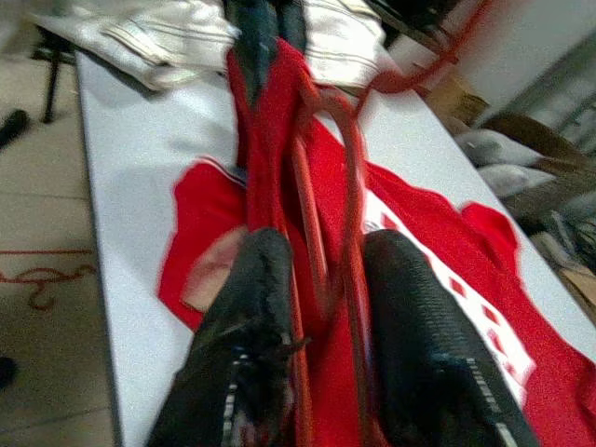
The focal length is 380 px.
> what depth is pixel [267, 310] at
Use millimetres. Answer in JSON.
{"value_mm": 65}
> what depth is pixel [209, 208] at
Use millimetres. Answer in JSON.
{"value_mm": 287}
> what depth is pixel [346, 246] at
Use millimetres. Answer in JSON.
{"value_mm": 83}
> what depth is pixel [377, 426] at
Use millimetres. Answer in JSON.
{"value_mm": 63}
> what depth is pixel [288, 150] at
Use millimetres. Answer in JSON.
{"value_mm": 137}
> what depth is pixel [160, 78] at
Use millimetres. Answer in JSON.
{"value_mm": 339}
